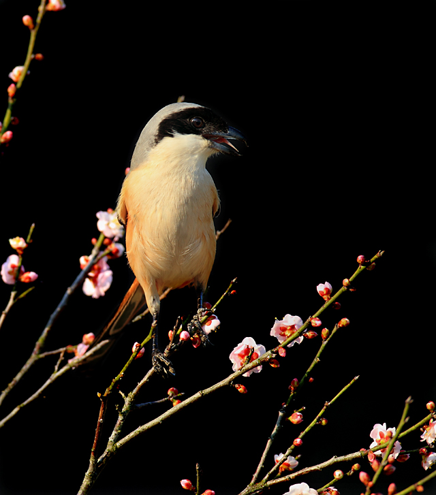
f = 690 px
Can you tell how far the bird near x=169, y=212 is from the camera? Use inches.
I'd say 14.1 in.
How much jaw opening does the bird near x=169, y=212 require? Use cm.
5.2 cm or so.
